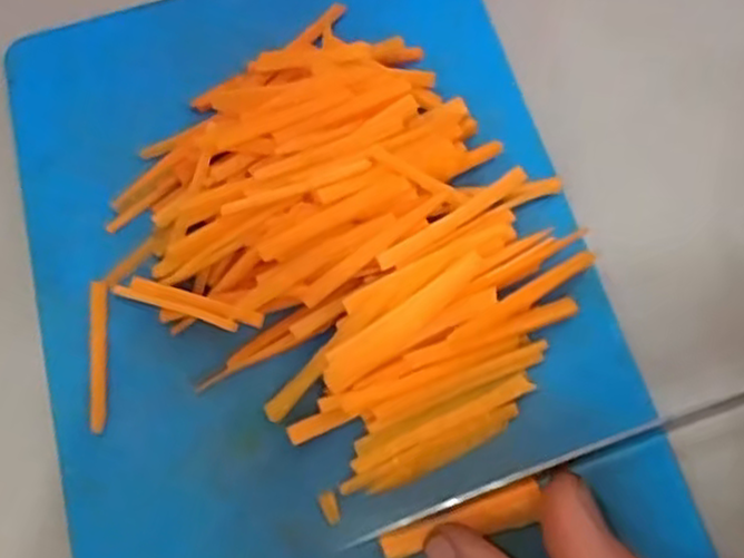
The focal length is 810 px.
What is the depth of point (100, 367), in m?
0.213
